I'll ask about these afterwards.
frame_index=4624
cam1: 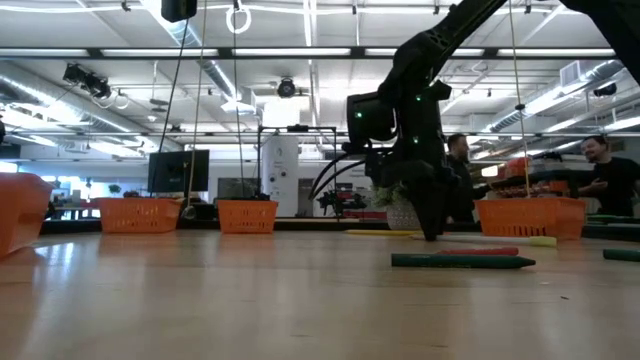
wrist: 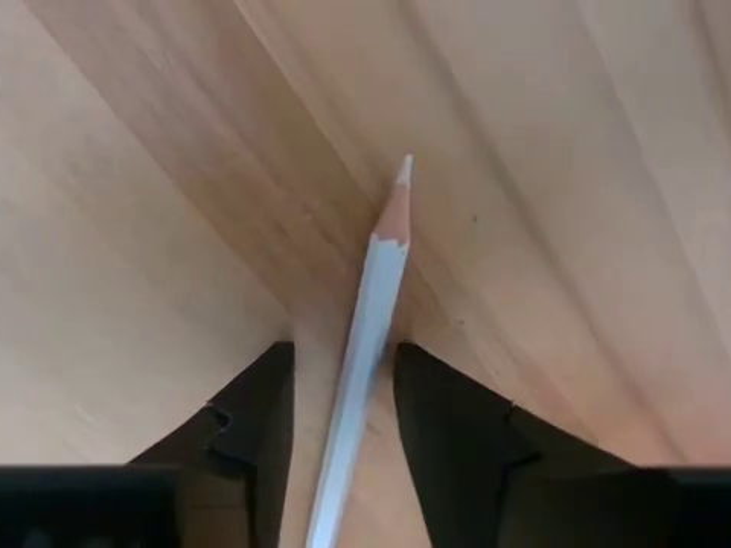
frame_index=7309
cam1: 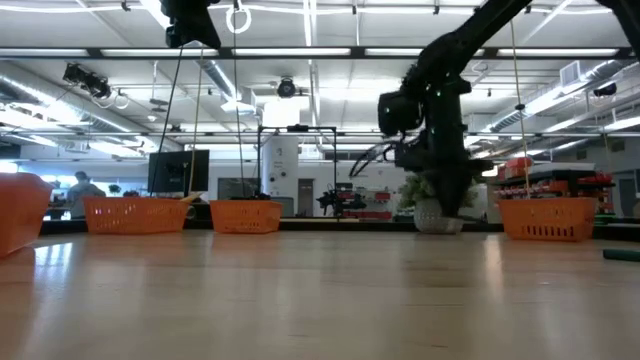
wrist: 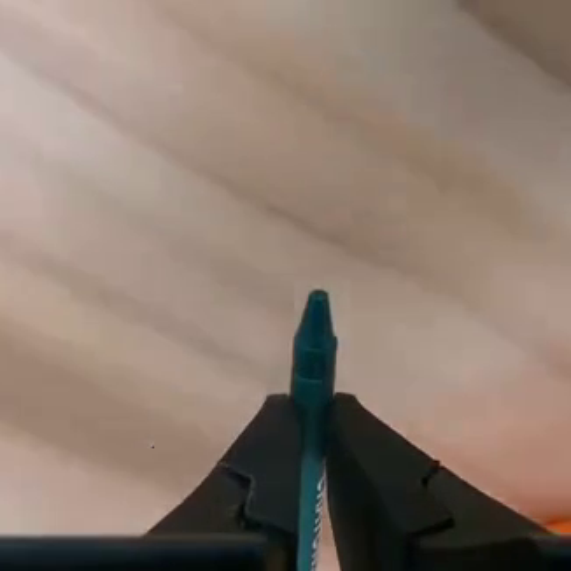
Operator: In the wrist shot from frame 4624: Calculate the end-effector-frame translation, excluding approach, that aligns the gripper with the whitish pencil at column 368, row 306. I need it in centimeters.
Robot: Right by 0 cm, then up by 2 cm.
